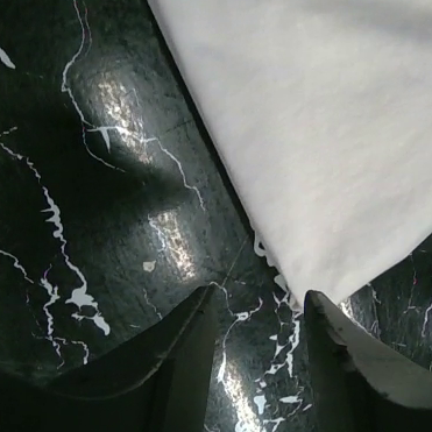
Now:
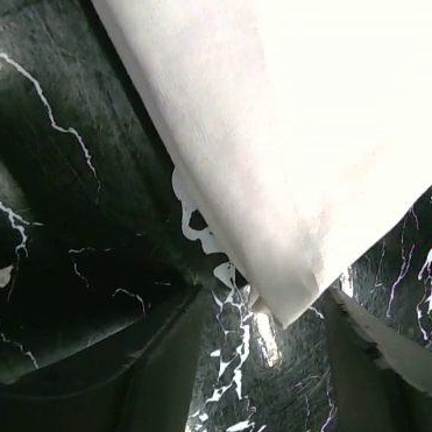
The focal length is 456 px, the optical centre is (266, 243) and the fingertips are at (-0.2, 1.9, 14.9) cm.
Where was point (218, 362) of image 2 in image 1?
[275, 344]
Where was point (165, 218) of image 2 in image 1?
[243, 240]
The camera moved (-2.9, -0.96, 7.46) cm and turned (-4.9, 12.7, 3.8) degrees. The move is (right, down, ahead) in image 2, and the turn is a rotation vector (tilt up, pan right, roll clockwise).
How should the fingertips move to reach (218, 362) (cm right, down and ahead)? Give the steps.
Same point in image 1: (275, 344)
Lens distortion: small
With the camera's turn undone = (275, 344) rotated by (4.9, -12.7, -3.8) degrees = (179, 308)
Parallax in y = 308 − 362 = -54 px
Pixels from centre = 308 − 243 = 65 px
Depth = (focal length × move down − pixels from centre × move ahead) / parallax = (456 × (-0.96) − 65 × 7.46) / (-54) = (-437.76 − 484.9) / (-54) = -922.66 / (-54) = 17.1 cm
Right of the camera = (x − centre x) × depth / focal length = (218 − 266) × 17.1 / 456 = -1.8 cm
Down from the camera = (y − centre y) × depth / focal length = (362 − 243) × 17.1 / 456 = 4.5 cm
From the fingertips = (right, down, depth) − fingertips = (-1.8, 4.5, 17.1) − (-0.2, 1.9, 14.9) = (-1.6, 2.6, 2.2) cm
Between the fingers? no
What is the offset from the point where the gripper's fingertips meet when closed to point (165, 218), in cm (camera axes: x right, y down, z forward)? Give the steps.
Same point in image 1: (243, 240)
Lens distortion: small
With the camera's turn undone = (243, 240) rotated by (4.9, -12.7, -3.8) degrees = (137, 205)
Parallax in x = 137 − 165 = -28 px
Pixels from centre = 137 − 266 = -129 px
Depth = (focal length × move right − pixels from centre × move ahead) / parallax = (456 × (-2.9) − (-129) × 7.46) / (-28) = (-1322.4 − (-962.34)) / (-28) = -360.06 / (-28) = 12.9 cm
Right of the camera = (x − centre x) × depth / focal length = (165 − 266) × 12.9 / 456 = -2.9 cm
Down from the camera = (y − centre y) × depth / focal length = (218 − 243) × 12.9 / 456 = -0.7 cm
From the fingertips = (right, down, depth) − fingertips = (-2.9, -0.7, 12.9) − (-0.2, 1.9, 14.9) = (-2.7, -2.6, -2.0) cm
Between the fingers? no
